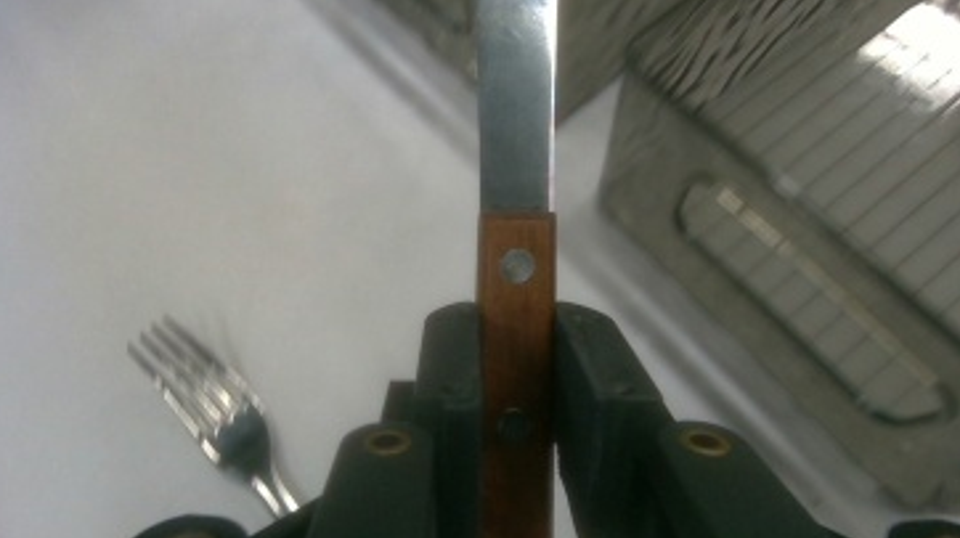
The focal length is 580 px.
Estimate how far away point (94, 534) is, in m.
0.199
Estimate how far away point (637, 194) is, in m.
0.189
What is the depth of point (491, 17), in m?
0.090
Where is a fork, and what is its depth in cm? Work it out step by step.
Location: (213, 398)
Opposite edges: (196, 438), (253, 395)
Apparent span = sqrt((253 - 196)^2 + (438 - 395)^2) = 71 px
Real span ≈ 2.5 cm
Distance = focal length * real span / apparent span = 580 * 2.5 / 71 = 20.4 cm
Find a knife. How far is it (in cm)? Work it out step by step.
Location: (515, 496)
Opposite edges: (481, 309), (552, 310)
Apparent span = sqrt((552 - 481)^2 + (310 - 309)^2) = 71 px
Real span ≈ 1.1 cm
Distance = focal length * real span / apparent span = 580 * 1.1 / 71 = 9.0 cm
